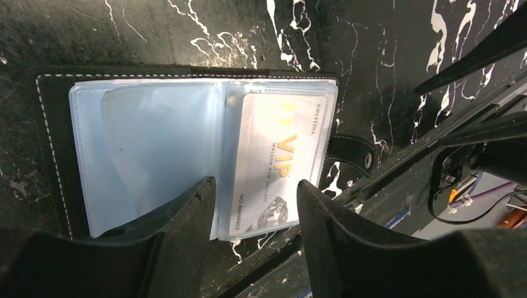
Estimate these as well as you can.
which way to nudge the arm for the pale credit card at pixel (x=284, y=130), left or right
Answer:
Right
Tell me how much farther the gripper must advance to line up with the pale credit card at pixel (x=284, y=130). A rough figure will do. Spell it out.
Answer:
Twenty-four millimetres
